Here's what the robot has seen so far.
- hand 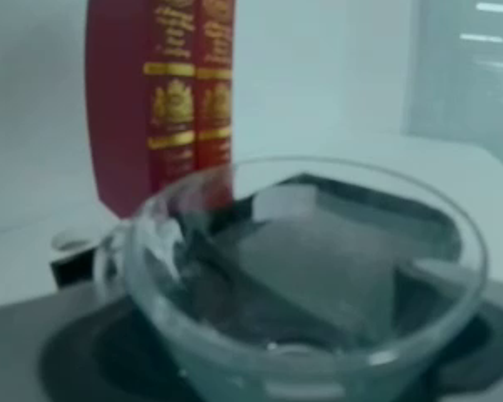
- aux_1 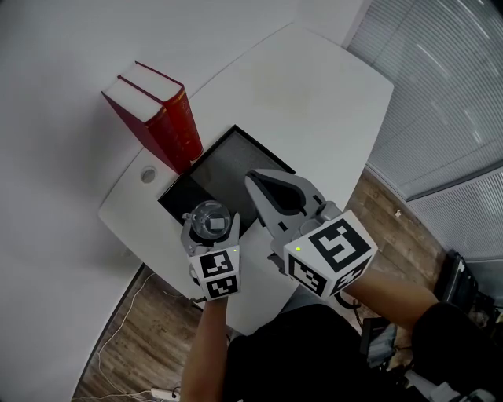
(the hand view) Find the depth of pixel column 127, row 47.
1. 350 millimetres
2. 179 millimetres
2
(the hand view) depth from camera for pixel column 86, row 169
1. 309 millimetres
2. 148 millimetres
1
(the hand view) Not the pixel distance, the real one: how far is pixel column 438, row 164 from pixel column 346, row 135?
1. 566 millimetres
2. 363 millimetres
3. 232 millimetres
2
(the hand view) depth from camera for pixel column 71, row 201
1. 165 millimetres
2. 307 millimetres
2
